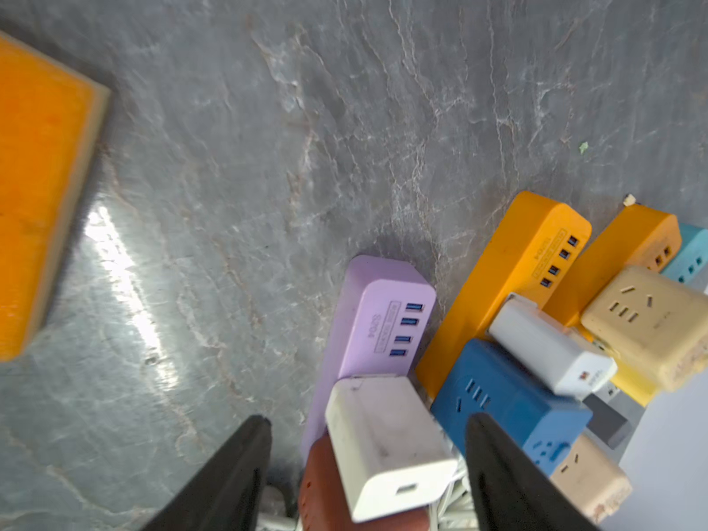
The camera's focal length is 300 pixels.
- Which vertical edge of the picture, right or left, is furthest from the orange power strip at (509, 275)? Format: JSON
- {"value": "left"}
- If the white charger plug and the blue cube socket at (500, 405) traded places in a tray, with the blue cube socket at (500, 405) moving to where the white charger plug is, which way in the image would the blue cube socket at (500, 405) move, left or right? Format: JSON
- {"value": "left"}
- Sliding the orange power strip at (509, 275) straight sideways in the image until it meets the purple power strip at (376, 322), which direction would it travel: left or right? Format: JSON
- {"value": "left"}
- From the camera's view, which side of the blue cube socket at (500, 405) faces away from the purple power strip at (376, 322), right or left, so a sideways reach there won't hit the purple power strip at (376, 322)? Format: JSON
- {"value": "right"}
